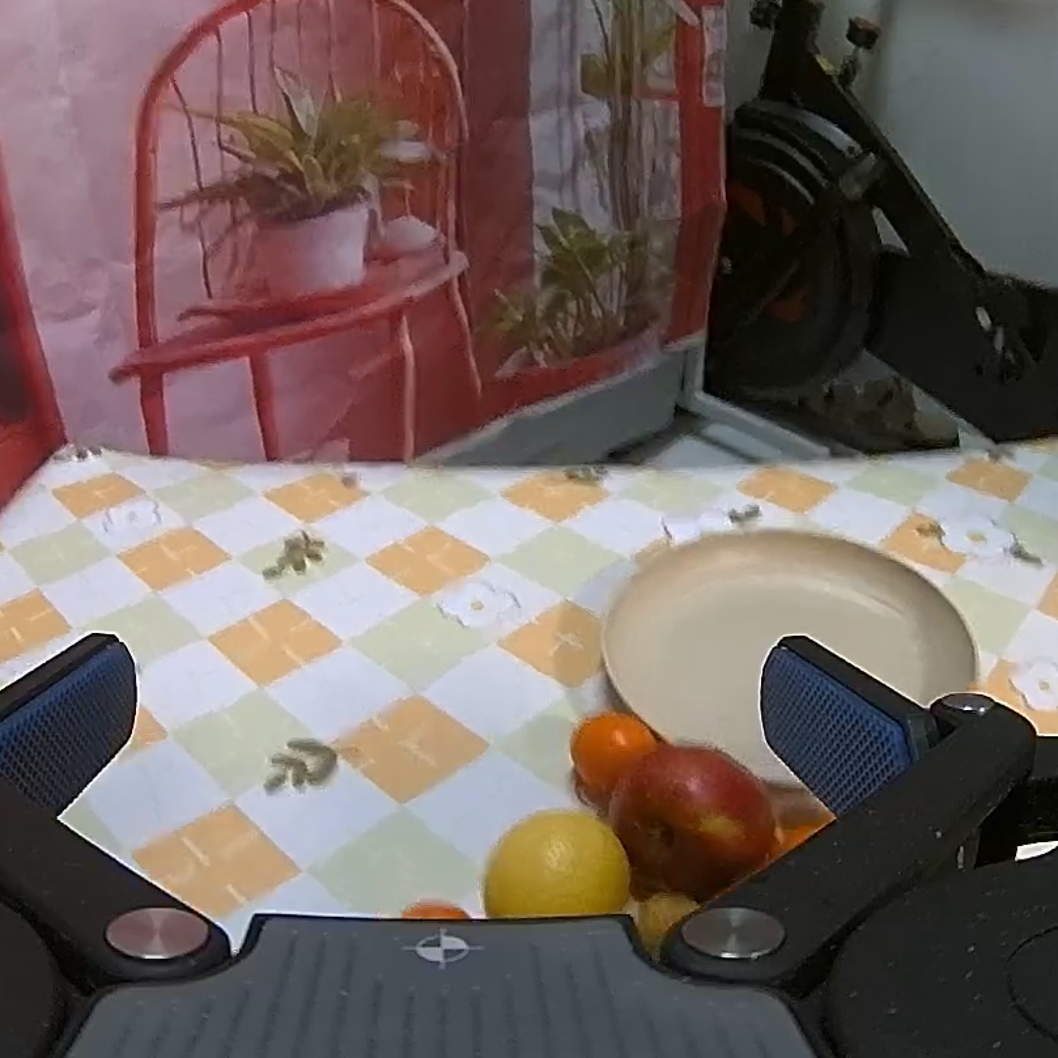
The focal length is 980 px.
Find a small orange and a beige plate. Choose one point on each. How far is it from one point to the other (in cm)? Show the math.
Small orange: pixel (612, 743), depth ~ 40.9 cm
Beige plate: pixel (693, 625), depth ~ 50.9 cm
Offset across the image ~ 6.8 cm
Depth offset = 50.9 - 40.9 = 10.0 cm
Distance = sqrt(offset across the image**2 + depth offset**2) = sqrt(6.8**2 + 10.0**2) = 12.1 cm
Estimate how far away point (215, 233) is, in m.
0.955
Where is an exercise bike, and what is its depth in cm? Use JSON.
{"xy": [838, 259], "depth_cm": 142.0}
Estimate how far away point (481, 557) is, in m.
0.586
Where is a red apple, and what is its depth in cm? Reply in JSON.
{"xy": [693, 820], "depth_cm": 34.0}
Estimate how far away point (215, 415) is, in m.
1.033
